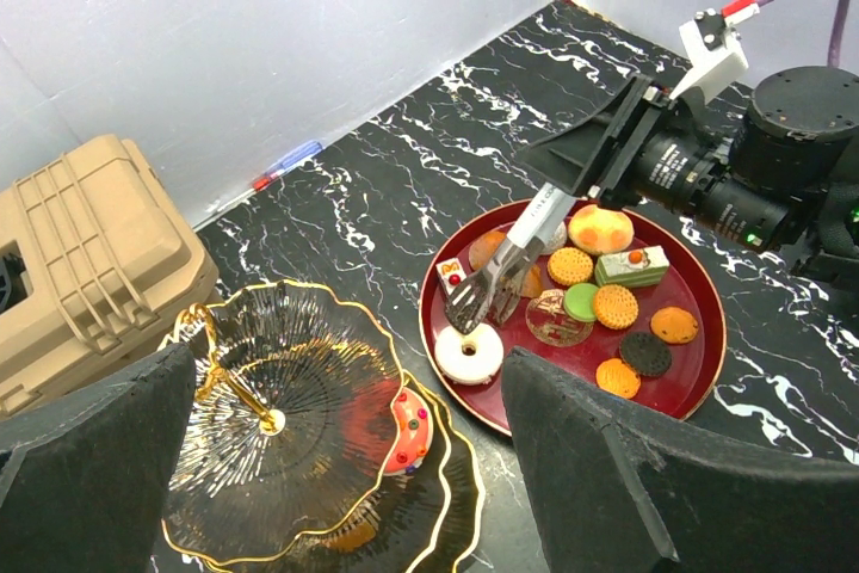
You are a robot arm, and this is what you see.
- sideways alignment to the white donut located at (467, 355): Right by 12.1 cm
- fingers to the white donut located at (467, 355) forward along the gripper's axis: 21.5 cm
